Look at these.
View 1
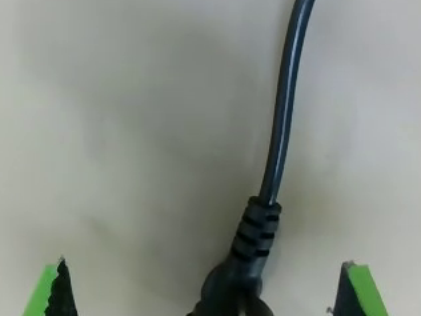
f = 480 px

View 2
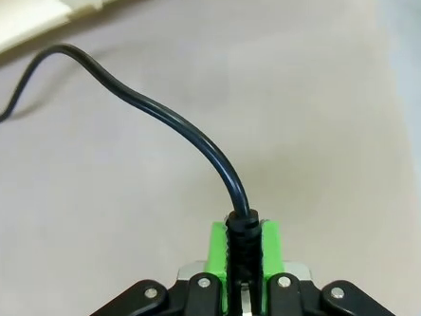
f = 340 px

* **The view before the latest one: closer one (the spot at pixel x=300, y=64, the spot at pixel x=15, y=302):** The spot at pixel x=300, y=64
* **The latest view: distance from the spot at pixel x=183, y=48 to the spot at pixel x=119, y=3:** 73 mm
